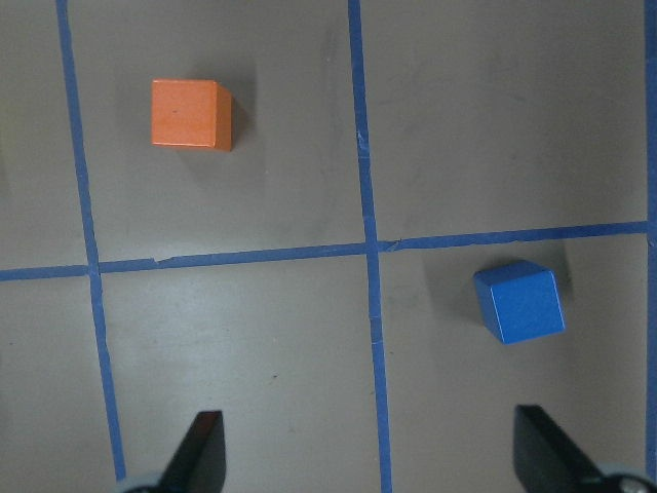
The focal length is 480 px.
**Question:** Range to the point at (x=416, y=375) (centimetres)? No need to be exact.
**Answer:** 42 cm.

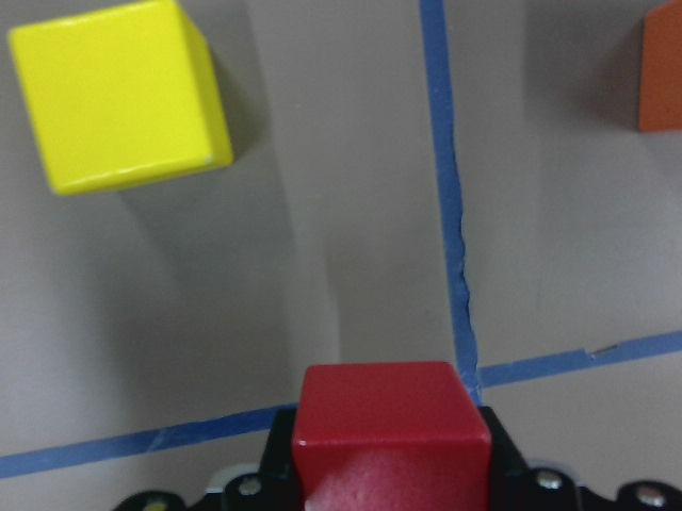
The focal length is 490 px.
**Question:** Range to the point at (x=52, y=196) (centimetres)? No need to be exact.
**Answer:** 19 cm.

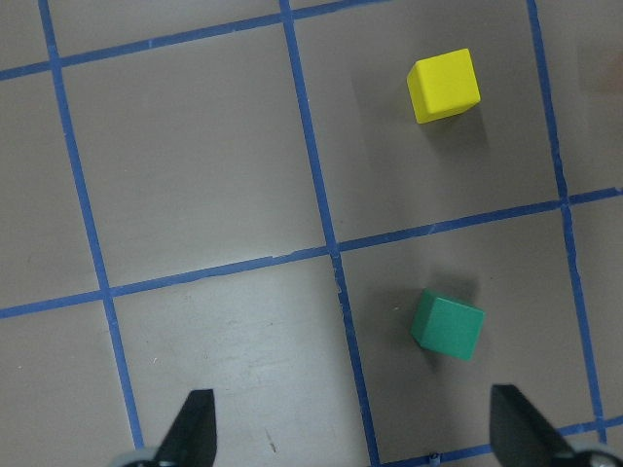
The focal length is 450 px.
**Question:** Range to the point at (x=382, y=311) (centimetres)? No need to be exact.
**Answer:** 47 cm.

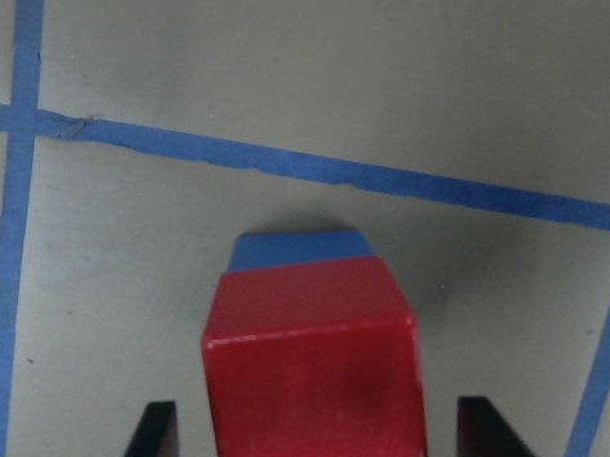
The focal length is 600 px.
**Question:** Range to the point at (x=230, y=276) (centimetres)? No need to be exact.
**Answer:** 18 cm.

